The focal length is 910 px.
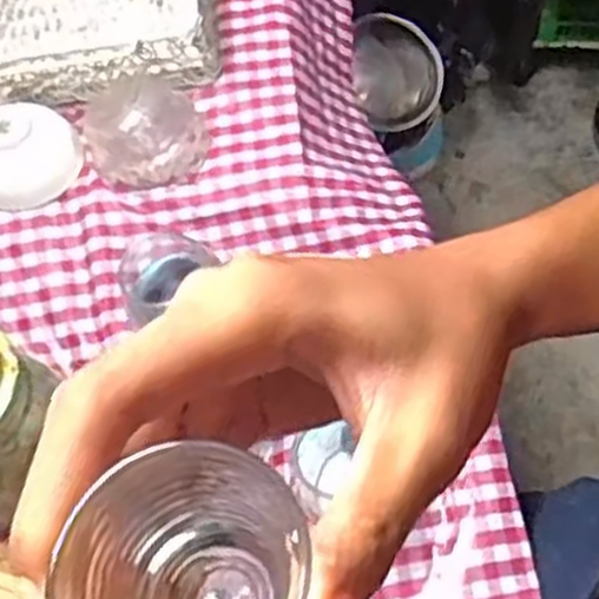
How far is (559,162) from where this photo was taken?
177.4 centimetres

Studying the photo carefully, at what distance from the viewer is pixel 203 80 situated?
3.078 ft

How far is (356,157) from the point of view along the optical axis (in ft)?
3.126

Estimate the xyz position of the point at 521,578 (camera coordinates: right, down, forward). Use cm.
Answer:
(17.9, 22.0, 74.1)

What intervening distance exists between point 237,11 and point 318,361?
0.829 meters

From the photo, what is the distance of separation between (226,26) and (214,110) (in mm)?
106

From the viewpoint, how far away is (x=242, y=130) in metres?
0.918

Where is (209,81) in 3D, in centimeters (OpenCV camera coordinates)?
(-9.2, -22.6, 93.9)

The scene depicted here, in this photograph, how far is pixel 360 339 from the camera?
21.7cm

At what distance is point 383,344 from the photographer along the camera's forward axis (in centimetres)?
21.8

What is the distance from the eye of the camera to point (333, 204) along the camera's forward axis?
0.889 meters

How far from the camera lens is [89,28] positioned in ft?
3.284

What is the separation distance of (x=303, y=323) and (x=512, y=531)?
1.976ft

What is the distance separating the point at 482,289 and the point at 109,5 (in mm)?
862

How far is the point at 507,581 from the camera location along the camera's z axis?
0.741 metres

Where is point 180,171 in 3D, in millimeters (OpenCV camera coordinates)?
(-115, -128, 913)

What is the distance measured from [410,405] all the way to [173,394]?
5.4 centimetres
